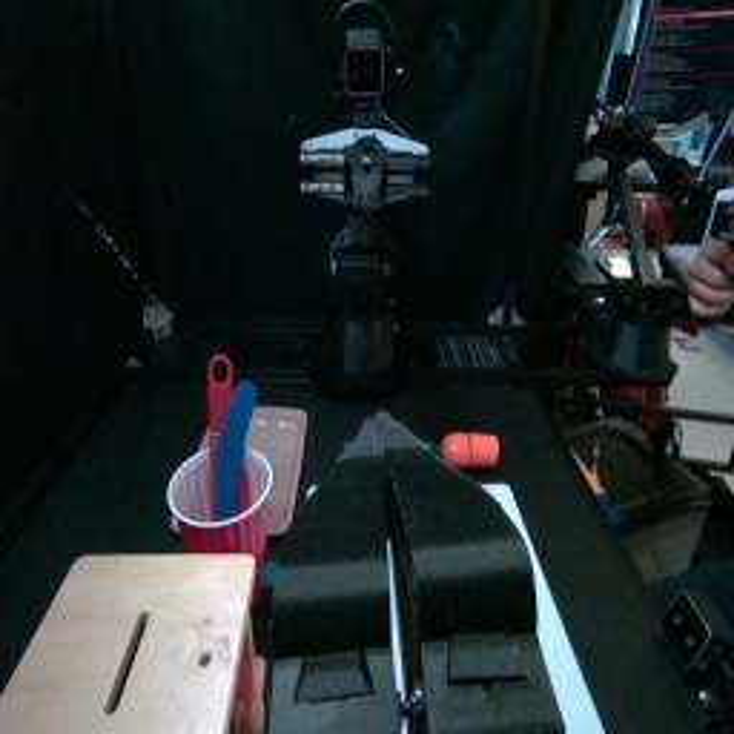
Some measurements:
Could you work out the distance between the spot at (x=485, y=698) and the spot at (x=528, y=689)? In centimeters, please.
That's roughly 0.7 centimetres.

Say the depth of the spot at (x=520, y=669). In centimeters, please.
The camera is 7.0 centimetres from the spot at (x=520, y=669).

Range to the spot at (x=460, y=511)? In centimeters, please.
Looks like 8.8 centimetres.

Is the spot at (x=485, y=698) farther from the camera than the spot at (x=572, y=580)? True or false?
false

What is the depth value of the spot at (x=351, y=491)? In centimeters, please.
Its depth is about 9.9 centimetres.

